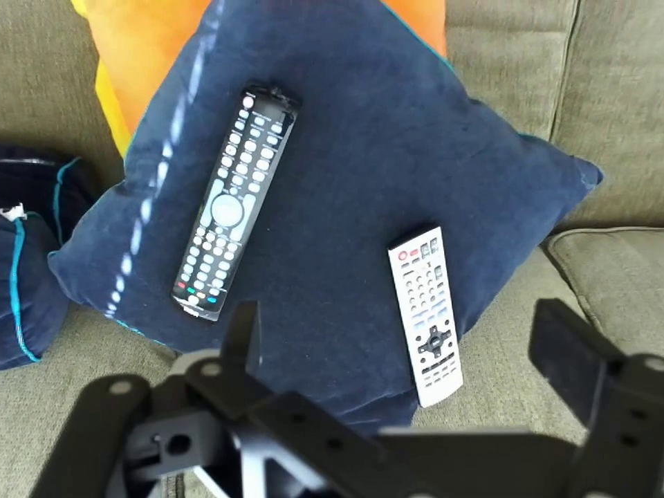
Query: the grey remote seen at [426, 319], width
Options: 2.7 centimeters | 5.0 centimeters
Result: 5.0 centimeters
Query: Between the sofa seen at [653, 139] and the orange pillow seen at [147, 54], which is nearer the lens?
Options: the orange pillow | the sofa
Result: the orange pillow
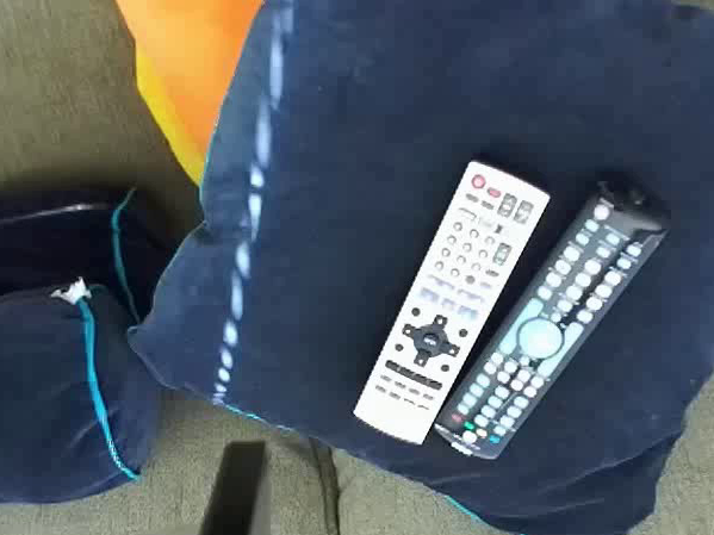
Query: the black remote seen at [556, 317], width
Options: 10.0 centimeters | 4.6 centimeters
Result: 4.6 centimeters
